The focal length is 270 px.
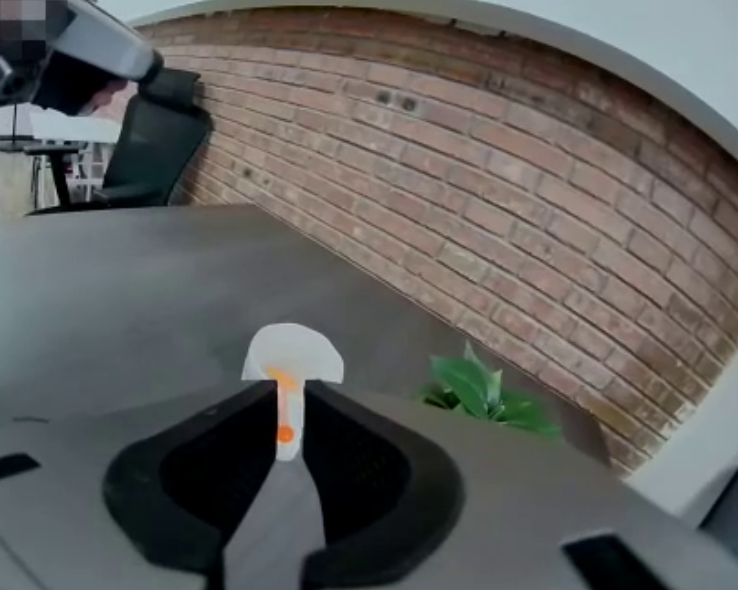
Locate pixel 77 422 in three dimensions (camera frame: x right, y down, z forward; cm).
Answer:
(-25.2, 13.5, 15.9)

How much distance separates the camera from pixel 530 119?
513 mm

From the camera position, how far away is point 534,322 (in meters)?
0.641

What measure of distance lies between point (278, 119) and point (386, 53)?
385 millimetres

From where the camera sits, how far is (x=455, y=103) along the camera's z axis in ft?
1.817

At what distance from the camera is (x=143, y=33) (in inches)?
32.58

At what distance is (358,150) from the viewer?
26.41 inches

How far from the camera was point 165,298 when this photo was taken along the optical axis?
0.341 meters

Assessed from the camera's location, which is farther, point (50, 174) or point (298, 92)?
point (50, 174)

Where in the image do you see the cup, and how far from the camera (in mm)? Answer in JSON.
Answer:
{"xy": [293, 355], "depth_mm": 290}

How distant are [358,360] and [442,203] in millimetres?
416

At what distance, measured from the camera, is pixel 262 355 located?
10.37 inches

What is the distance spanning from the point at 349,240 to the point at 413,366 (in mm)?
395

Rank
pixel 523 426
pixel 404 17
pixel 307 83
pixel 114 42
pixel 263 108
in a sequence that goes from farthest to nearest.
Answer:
pixel 263 108
pixel 307 83
pixel 404 17
pixel 523 426
pixel 114 42

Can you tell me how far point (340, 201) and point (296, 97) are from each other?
14.22 inches

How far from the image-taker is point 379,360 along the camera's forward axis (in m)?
0.475

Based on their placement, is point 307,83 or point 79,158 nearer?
point 307,83

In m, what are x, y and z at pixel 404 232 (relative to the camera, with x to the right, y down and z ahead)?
(0.093, -0.154, 0.695)
